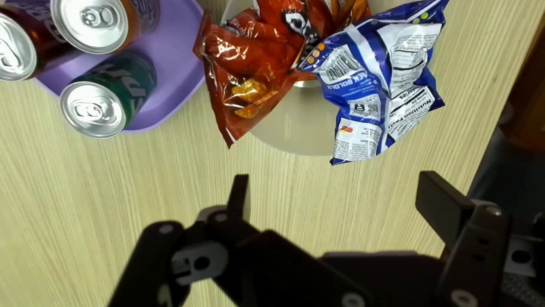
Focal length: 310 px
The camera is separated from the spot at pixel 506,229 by 10.6cm.
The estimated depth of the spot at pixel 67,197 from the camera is 44.1cm.
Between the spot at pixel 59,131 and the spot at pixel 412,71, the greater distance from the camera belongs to the spot at pixel 59,131.
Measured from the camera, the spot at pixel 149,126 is 36.7cm away.
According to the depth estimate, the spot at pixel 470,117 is 41.1cm from the camera.
